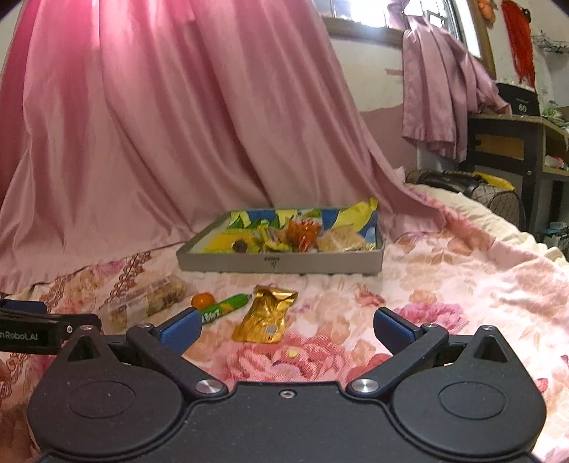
**Find out if the spot at pixel [296, 43] is farther than 1.2 metres from the camera
(Y/N)**
N.

**Looking at this photo, what's the depth of the spot at pixel [250, 120] in m?**
0.540

**Which is the closer of the two, the spot at pixel [388, 51] or the spot at pixel [108, 86]?**
spot at pixel [108, 86]

